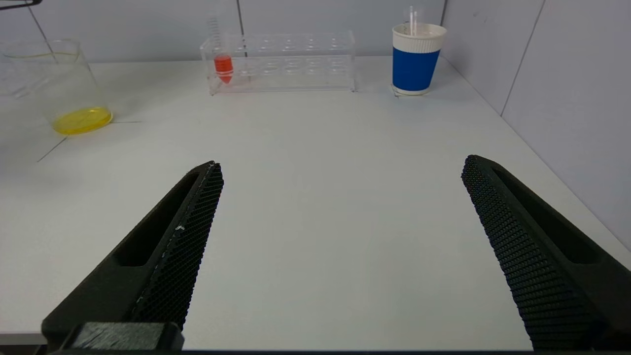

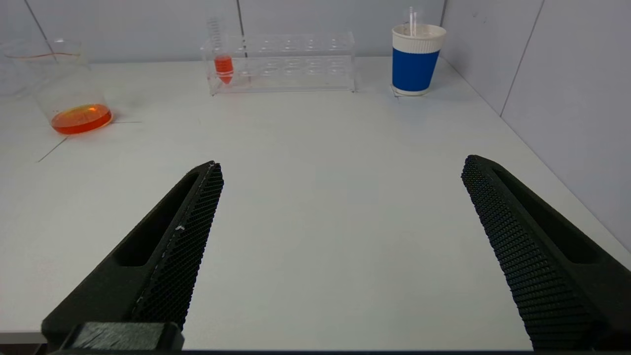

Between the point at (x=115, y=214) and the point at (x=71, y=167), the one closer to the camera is the point at (x=115, y=214).
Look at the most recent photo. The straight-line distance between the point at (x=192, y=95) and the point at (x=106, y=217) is 11.0 inches.
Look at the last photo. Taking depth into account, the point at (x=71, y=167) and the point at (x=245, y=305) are 11.6 inches apart.
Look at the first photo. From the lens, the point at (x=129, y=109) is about 19.2 inches away.
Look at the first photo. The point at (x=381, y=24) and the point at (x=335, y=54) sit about 4.2 inches from each other.
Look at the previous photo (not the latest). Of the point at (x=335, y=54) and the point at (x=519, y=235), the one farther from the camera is the point at (x=335, y=54).
